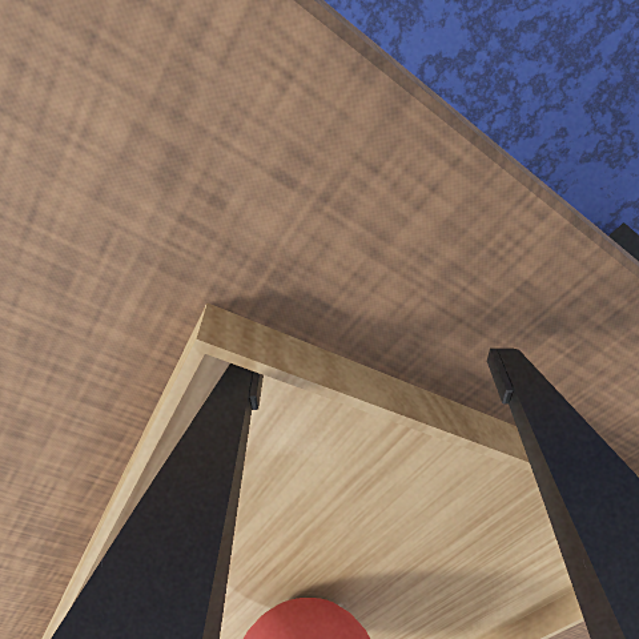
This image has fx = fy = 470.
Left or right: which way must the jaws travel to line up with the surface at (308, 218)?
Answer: left
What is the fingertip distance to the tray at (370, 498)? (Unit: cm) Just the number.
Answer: 7.4
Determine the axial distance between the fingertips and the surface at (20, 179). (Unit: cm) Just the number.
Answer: 0.6
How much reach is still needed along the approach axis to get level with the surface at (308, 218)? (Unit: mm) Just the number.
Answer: 8
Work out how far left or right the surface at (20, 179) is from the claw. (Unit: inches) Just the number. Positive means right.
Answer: -3.1
